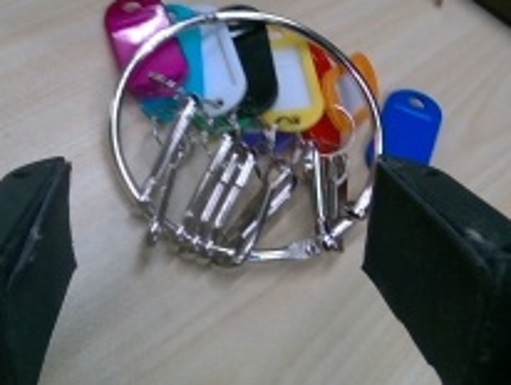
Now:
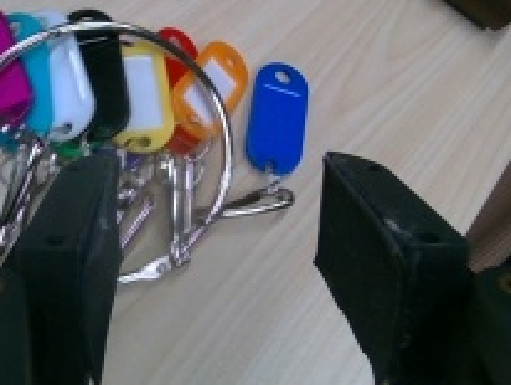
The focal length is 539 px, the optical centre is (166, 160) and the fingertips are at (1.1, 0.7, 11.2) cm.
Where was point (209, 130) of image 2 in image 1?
[352, 125]
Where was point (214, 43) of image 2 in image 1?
[355, 55]
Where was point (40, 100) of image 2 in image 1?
[193, 76]
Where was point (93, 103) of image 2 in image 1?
[243, 82]
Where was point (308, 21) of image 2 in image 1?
[434, 60]
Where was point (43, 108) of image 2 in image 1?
[195, 83]
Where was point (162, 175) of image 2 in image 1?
[304, 161]
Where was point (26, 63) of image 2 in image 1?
[181, 42]
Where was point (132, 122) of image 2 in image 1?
[280, 103]
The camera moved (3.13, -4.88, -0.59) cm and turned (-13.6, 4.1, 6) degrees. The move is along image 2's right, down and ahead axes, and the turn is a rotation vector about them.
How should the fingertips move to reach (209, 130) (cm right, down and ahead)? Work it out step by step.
In image 1: (352, 125)
Lens distortion: small
Corrected for the turn = (352, 125) rotated by (13.6, -4.1, -6) degrees = (306, -24)
Disparity in y = -24 - 130 = -154 px
Pixels from centre = -24 - 160 = -184 px
Depth = (focal length * move down - pixels from centre * move ahead) / disparity = (539 * (-4.88) - (-184) * (-0.59)) / (-154) = (-2630.32 - 108.56) / (-154) = -2738.88 / (-154) = 17.8 cm
Right of the camera = (x - centre x) * depth / focal length = (209 - 166) * 17.8 / 539 = 1.4 cm
Down from the camera = (y - centre y) * depth / focal length = (130 - 160) * 17.8 / 539 = -1.0 cm
From the fingertips = (right, down, depth) - fingertips = (1.4, -1.0, 17.8) - (1.1, 0.7, 11.2) = (0.3, -1.7, 6.6) cm
If I closed now, would that point be between the fingertips? no
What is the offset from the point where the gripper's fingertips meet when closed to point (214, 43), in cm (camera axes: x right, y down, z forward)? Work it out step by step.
In image 1: (355, 55)
Lens distortion: small
Corrected for the turn = (355, 55) rotated by (13.6, -4.1, -6) degrees = (307, -102)
Disparity in y = -102 - 43 = -145 px
Pixels from centre = -102 - 160 = -262 px
Depth = (focal length * move down - pixels from centre * move ahead) / disparity = (539 * (-4.88) - (-262) * (-0.59)) / (-145) = (-2630.32 - 154.58) / (-145) = -2784.9 / (-145) = 19.2 cm
Right of the camera = (x - centre x) * depth / focal length = (214 - 166) * 19.2 / 539 = 1.7 cm
Down from the camera = (y - centre y) * depth / focal length = (43 - 160) * 19.2 / 539 = -4.2 cm
From the fingertips = (right, down, depth) - fingertips = (1.7, -4.2, 19.2) - (1.1, 0.7, 11.2) = (0.6, -4.9, 8.0) cm
If I closed now, would that point be between the fingertips? no
